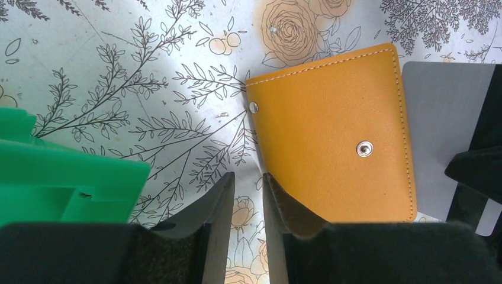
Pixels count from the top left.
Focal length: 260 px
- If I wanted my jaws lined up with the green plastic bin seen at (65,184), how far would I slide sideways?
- Left 5.3 centimeters
